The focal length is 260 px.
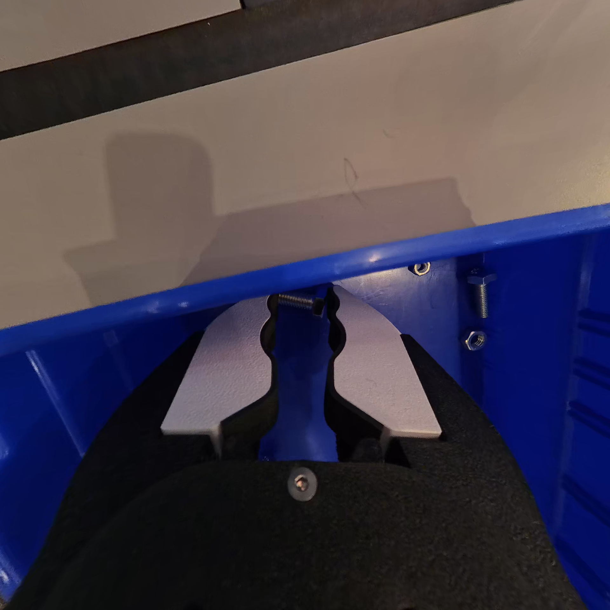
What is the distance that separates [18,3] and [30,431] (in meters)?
0.177

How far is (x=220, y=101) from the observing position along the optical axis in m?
0.125

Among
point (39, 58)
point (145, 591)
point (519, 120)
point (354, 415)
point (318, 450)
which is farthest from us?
point (318, 450)

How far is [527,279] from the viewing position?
130mm

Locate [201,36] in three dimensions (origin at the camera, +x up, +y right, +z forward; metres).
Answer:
(0.124, -0.048, 0.118)

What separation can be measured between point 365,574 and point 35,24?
0.222 meters

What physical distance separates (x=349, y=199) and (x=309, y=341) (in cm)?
8.5

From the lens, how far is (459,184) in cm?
14.4

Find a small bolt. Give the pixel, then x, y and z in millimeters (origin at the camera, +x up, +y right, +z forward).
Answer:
(297, 301), at (2, -4, 140)

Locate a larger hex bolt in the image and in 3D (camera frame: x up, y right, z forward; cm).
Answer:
[480, 292], at (0.7, 10.3, 15.0)

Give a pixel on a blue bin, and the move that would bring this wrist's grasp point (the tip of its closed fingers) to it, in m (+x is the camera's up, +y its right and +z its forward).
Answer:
[231, 297], offset (-0.007, -0.013, -0.096)

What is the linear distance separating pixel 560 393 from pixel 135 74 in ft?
0.842

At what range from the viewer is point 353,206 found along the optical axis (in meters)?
0.143

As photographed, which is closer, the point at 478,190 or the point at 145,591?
the point at 145,591

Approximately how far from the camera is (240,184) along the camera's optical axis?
0.135 m

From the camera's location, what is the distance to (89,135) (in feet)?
0.410

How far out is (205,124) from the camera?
0.127m

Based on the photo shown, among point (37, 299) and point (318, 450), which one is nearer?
point (37, 299)

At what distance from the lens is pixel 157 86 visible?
0.400 ft

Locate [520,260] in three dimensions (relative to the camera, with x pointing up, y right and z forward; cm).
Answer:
(2.2, 11.0, 13.1)
